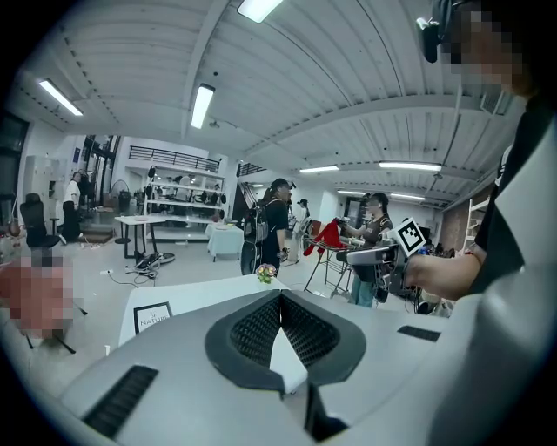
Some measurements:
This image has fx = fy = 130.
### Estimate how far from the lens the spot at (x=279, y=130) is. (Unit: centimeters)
244.8 centimeters

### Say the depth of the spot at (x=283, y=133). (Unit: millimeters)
2466 millimeters

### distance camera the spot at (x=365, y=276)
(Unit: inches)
11.7 inches

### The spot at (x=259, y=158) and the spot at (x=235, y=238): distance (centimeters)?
300.3 centimeters

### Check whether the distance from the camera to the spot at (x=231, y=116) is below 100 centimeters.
no

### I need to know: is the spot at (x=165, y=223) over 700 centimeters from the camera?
no

